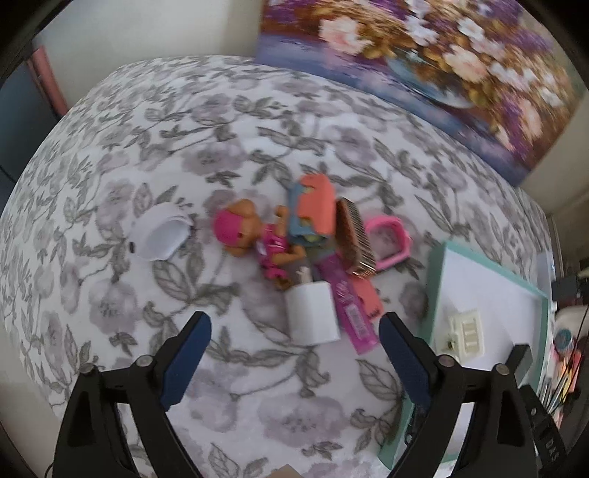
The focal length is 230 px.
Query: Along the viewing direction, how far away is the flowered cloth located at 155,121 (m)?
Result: about 0.250 m
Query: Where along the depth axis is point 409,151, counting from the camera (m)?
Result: about 0.265 m
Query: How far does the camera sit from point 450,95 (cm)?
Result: about 23.9 cm
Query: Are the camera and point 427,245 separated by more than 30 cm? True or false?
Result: false
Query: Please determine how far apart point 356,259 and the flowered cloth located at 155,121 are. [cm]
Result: about 33.6 cm
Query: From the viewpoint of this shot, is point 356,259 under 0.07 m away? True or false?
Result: false
